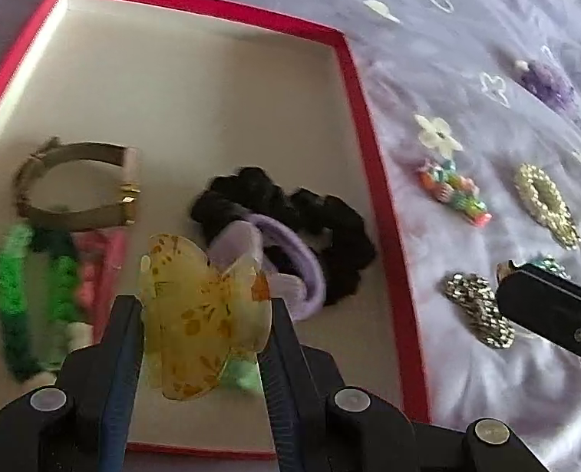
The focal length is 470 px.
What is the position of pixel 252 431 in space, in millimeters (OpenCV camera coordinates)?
(-13, 78, 178)

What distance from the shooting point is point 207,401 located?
178 mm

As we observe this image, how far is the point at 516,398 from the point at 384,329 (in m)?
0.10

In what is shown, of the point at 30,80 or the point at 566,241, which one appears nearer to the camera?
the point at 30,80

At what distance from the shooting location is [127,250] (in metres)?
0.20

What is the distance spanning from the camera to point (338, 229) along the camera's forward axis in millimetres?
233

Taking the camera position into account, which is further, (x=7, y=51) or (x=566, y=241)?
(x=566, y=241)

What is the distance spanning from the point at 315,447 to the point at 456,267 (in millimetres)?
229

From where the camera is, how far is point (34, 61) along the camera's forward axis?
241mm

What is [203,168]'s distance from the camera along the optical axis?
0.25m

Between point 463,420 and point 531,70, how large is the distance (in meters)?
0.46

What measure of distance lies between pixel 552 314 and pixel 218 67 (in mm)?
247

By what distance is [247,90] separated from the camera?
294mm

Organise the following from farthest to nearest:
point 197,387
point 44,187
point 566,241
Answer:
point 566,241
point 44,187
point 197,387

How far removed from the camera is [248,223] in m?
0.20

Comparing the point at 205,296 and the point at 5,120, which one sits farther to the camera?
the point at 5,120

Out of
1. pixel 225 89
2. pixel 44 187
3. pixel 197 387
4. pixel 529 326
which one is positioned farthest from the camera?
pixel 225 89

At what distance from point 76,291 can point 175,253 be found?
0.08 m

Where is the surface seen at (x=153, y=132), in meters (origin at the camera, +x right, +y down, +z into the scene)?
(-0.075, -0.057, 0.249)

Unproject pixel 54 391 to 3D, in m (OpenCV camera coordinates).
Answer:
(-0.042, 0.030, 0.076)

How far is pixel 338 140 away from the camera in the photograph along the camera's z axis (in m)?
0.30

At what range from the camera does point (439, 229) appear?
0.29m

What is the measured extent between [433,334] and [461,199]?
0.360ft
